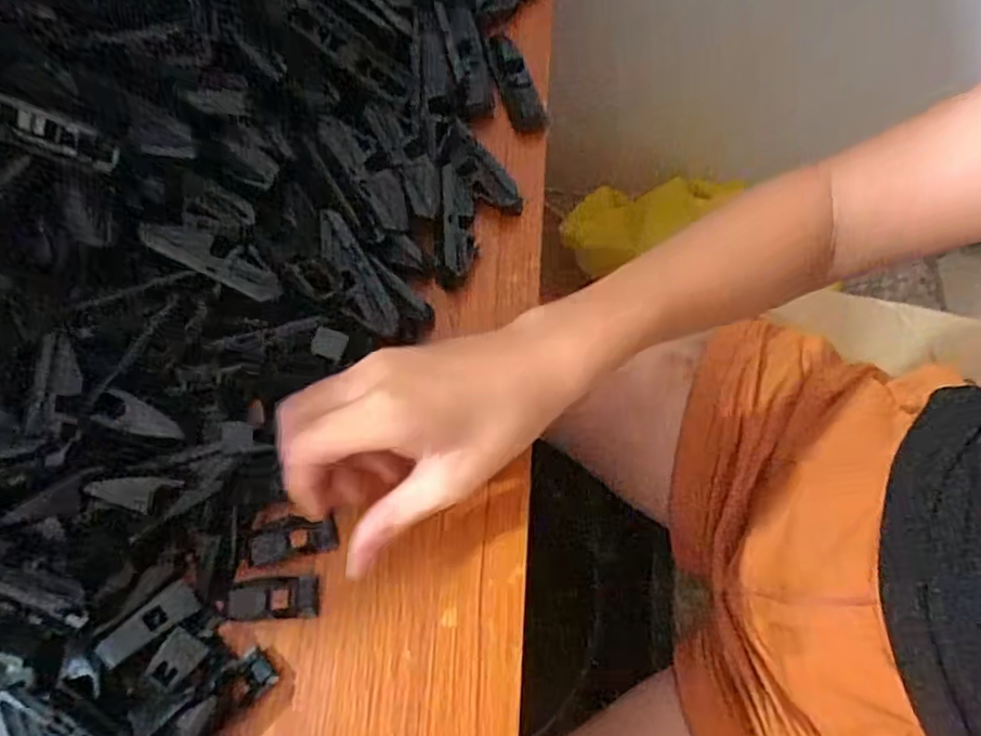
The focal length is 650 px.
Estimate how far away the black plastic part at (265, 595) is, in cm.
29.9
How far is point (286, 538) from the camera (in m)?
0.305
